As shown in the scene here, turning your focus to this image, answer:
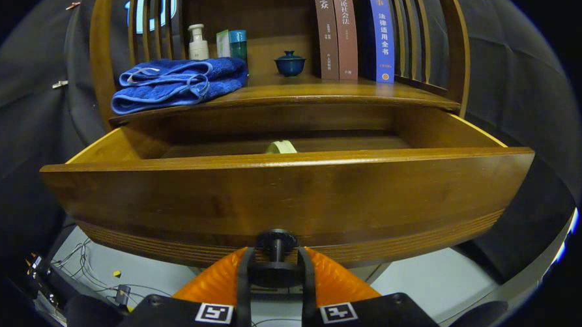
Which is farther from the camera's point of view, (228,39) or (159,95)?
(228,39)

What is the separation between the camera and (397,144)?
356 mm

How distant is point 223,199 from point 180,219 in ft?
0.136

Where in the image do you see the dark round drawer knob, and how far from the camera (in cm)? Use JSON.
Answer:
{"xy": [276, 240], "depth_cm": 12.6}

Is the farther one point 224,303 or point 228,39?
point 228,39

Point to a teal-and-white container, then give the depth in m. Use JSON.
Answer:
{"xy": [232, 44], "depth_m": 0.391}

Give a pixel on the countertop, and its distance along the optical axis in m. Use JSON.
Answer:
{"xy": [313, 93], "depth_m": 0.247}

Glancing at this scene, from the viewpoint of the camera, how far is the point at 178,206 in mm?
123

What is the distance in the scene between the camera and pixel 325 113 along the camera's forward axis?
0.398m

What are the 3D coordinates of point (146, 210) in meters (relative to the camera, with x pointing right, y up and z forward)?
(-0.104, -0.039, 0.126)

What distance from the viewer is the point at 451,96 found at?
23.9 cm

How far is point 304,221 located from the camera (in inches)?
5.04

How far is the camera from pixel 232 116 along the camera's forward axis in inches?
15.70

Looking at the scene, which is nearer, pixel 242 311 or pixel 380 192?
pixel 242 311

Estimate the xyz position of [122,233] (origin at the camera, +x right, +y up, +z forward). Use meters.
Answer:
(-0.153, -0.074, 0.139)

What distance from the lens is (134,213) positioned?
0.419ft

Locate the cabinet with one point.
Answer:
[446,40]

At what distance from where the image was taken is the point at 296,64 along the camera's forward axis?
42.3cm

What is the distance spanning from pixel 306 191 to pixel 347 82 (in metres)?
0.308

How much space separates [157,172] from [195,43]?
0.446m

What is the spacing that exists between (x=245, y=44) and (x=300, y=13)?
0.684 feet
